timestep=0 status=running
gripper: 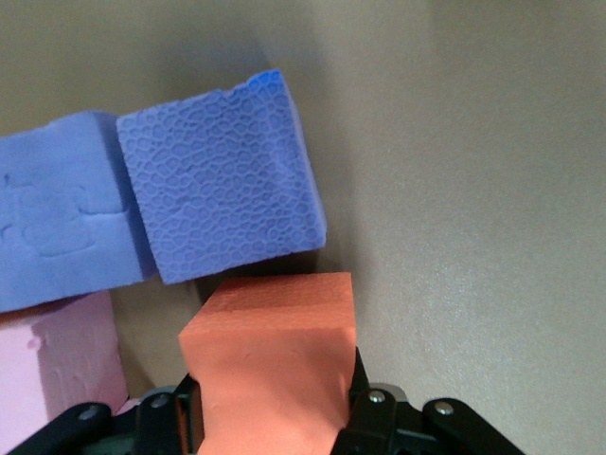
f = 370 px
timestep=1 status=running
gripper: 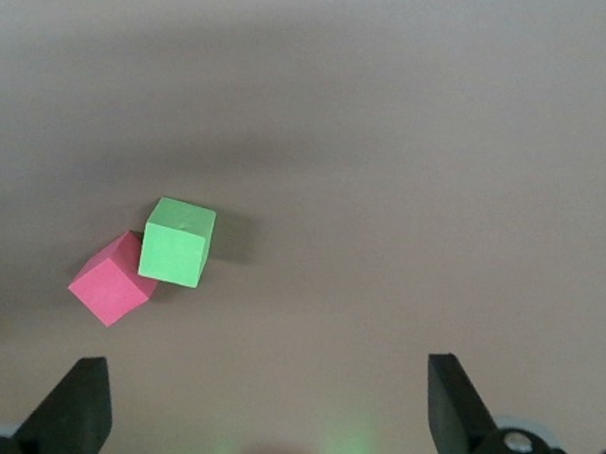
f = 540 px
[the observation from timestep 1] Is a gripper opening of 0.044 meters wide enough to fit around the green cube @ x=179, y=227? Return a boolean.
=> false
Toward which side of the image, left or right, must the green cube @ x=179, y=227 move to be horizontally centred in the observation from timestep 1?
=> right
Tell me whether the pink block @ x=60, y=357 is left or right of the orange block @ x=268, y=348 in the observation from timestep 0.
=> left
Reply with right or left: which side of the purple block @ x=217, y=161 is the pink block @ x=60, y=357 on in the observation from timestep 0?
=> left
